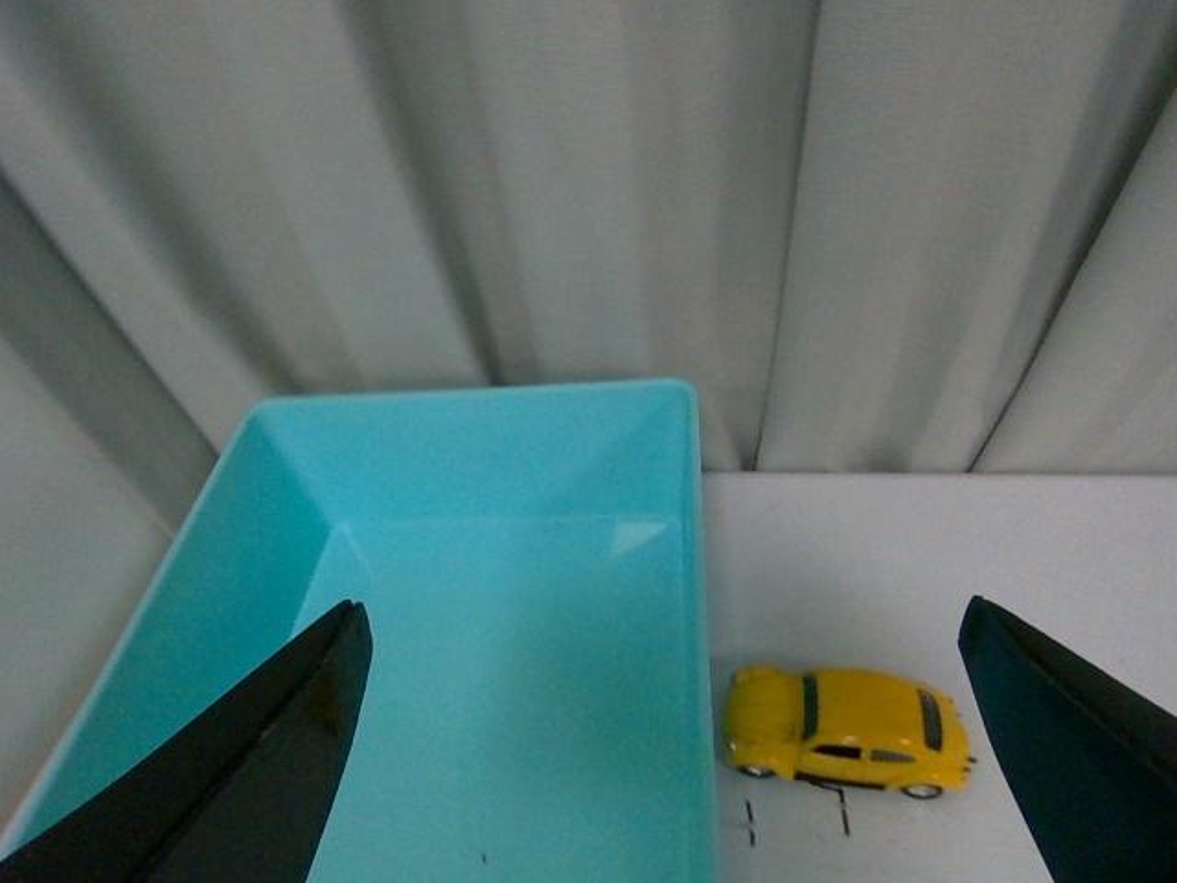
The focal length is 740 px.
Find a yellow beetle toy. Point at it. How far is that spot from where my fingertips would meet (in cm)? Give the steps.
Where the fingertips would meet: pixel (652, 606), depth ≈ 10.2 cm
Yellow beetle toy: pixel (843, 733), depth ≈ 30.2 cm
Forward = object depth - fingertip depth = 30.2 - 10.2 = 20.0 cm
Right of the fingertips ≈ 9.7 cm
Down from the fingertips ≈ 9.5 cm
Total distance = √(forward² + right² + down²) = √(20.0² + 9.7² + 9.5²) = 24.2 cm
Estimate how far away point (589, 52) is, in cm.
26.4
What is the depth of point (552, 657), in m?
0.38
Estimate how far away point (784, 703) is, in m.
0.32
